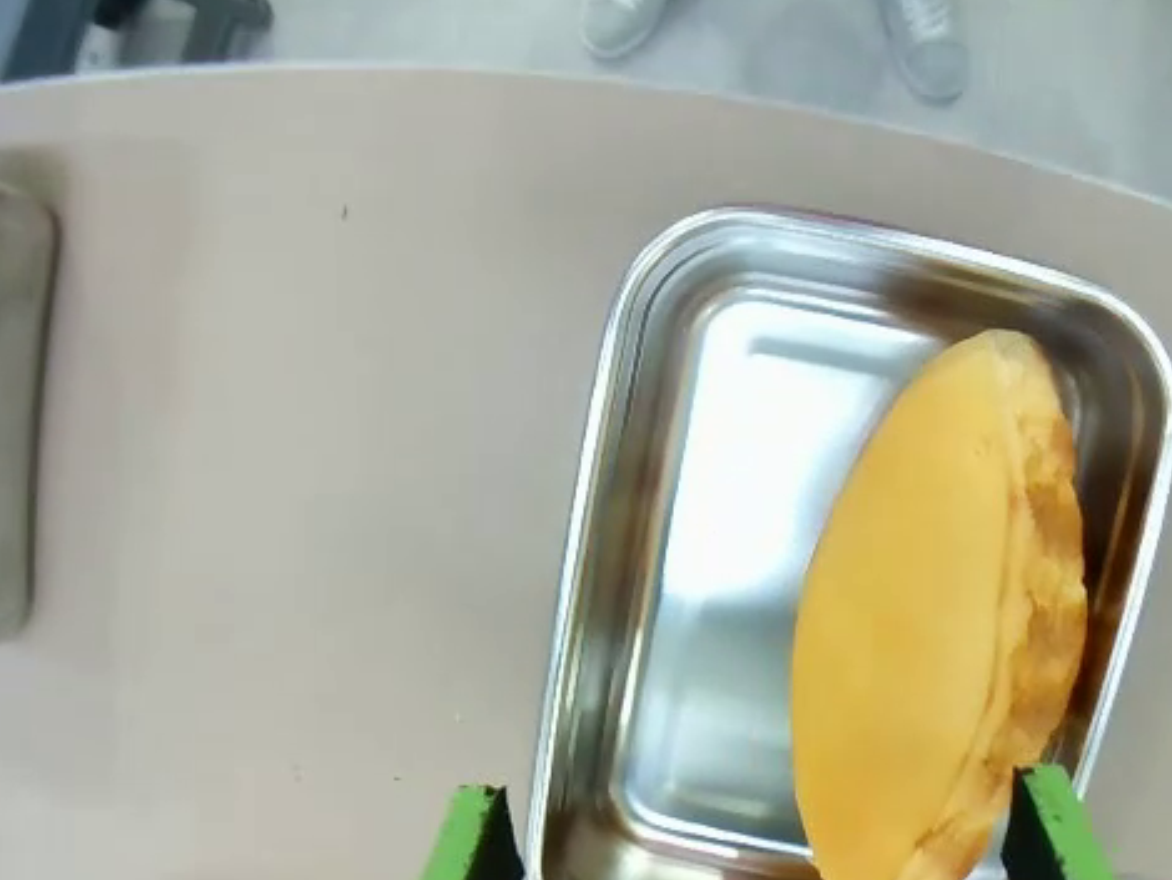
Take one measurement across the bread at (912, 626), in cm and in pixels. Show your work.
Real size ≈ 6.9 cm
Edges: (800, 598), (1076, 667)
Size in pixels = √((1076 - 800)² + (667 - 598)²) = 284 px
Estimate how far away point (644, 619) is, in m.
0.25
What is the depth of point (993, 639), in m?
0.18
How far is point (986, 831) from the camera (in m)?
0.19
